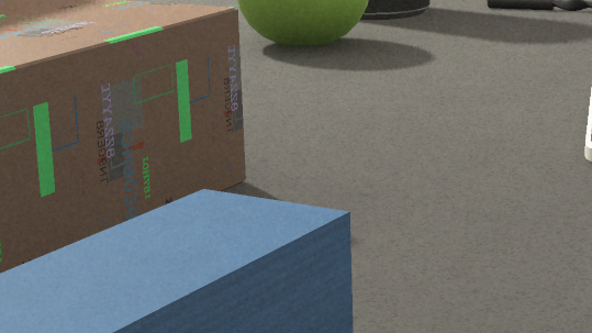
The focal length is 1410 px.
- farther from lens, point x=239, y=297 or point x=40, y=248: point x=40, y=248
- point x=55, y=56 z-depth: 42.2 centimeters
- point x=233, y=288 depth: 25.2 centimeters
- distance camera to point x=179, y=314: 24.0 centimeters
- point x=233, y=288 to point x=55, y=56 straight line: 18.8 centimeters
